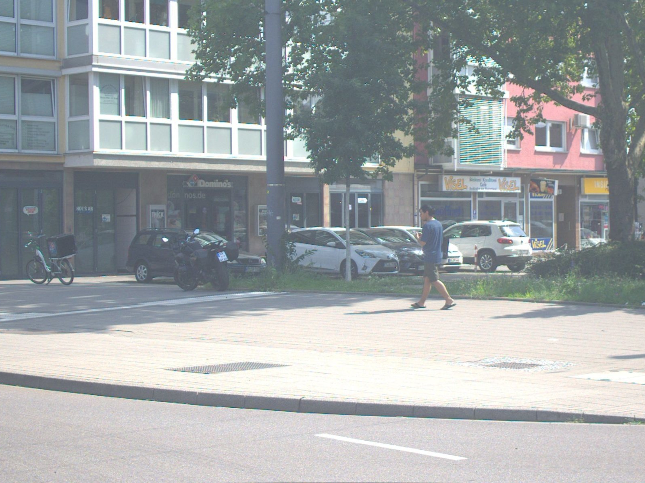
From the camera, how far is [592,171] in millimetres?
58943

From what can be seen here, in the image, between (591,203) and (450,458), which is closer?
(450,458)

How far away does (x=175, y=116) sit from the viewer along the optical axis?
133ft

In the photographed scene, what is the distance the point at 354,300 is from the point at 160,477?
15196mm

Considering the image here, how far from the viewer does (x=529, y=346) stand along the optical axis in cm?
1647

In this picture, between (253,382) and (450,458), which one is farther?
(253,382)

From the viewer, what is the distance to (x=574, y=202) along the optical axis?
5914cm

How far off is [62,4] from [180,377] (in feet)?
93.3

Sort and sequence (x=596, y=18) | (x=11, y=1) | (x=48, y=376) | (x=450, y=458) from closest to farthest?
(x=450, y=458) → (x=48, y=376) → (x=596, y=18) → (x=11, y=1)

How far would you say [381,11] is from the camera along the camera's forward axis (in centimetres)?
3234

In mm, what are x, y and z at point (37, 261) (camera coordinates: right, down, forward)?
(-7263, 494, 35247)

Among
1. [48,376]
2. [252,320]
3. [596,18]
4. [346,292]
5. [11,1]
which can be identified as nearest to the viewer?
[48,376]

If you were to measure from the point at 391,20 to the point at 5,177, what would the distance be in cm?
1251

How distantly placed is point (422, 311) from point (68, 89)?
69.7 feet

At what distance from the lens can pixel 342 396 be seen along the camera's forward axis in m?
11.6

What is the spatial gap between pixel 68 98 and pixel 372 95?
1432cm

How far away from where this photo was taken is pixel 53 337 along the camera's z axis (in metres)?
17.7

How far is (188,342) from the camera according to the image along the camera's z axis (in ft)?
56.4

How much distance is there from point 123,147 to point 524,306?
20365 millimetres

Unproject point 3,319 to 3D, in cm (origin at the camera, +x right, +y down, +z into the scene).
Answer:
(-502, 122, 2178)

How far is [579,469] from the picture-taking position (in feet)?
28.0

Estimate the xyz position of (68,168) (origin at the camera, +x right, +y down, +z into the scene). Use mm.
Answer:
(-7302, -2084, 39728)

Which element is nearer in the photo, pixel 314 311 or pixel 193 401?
pixel 193 401
